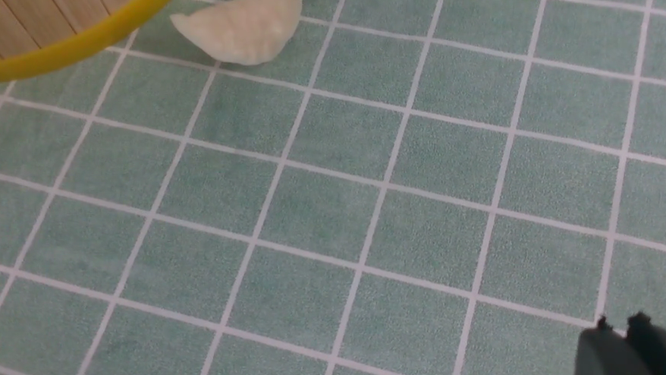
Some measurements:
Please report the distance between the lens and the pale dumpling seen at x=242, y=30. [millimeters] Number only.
325
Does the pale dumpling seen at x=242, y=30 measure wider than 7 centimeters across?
No.
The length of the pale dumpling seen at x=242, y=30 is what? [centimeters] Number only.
5.2
